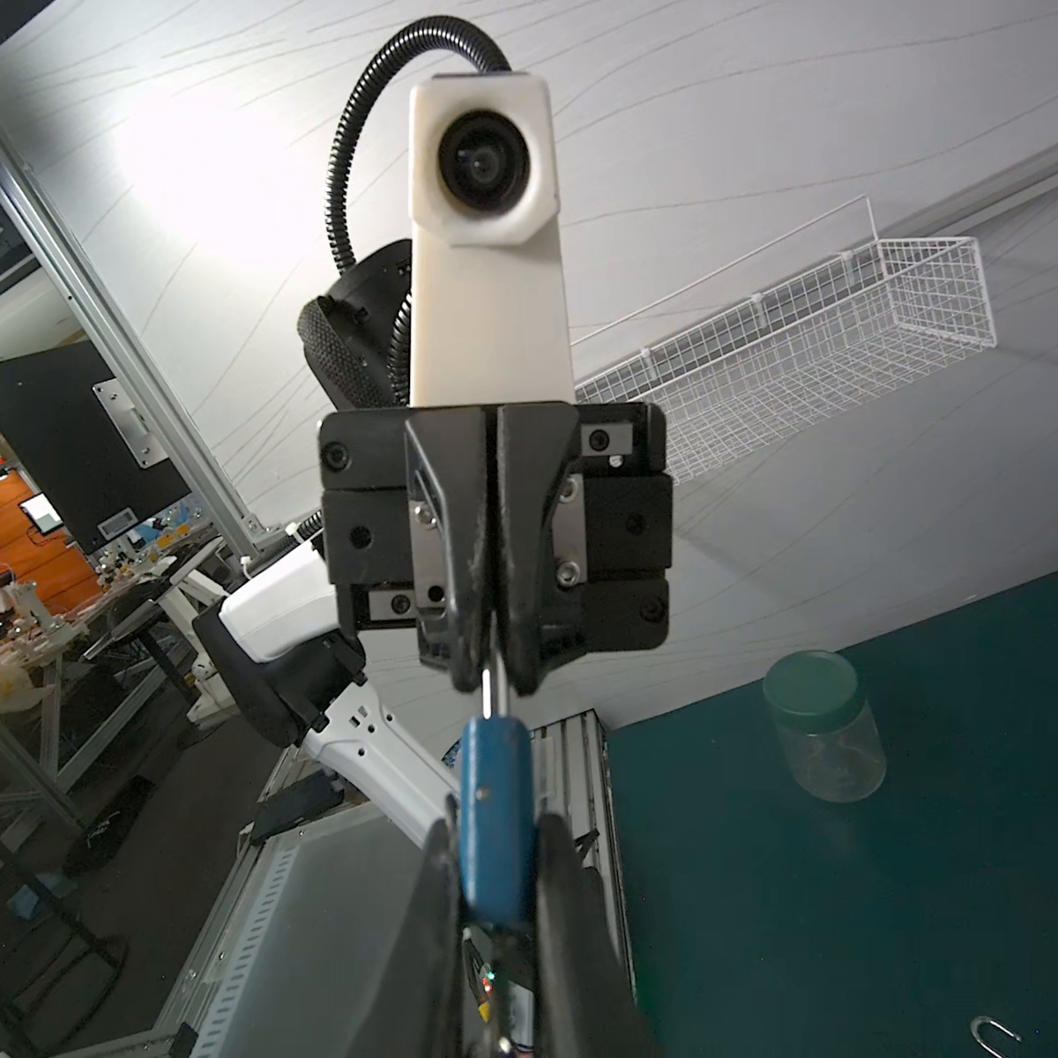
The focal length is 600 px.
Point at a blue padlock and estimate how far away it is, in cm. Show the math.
Location: (498, 805)
Edge pixels: (460, 785), (533, 785)
Span in the image = 533 - 460 = 73 px
Real span ≈ 1.1 cm
Depth = focal length × real span / span in the image = 600 × 1.1 / 73 = 9.0 cm
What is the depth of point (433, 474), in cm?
13.3
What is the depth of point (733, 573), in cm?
72.9
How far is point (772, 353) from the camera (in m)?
0.626
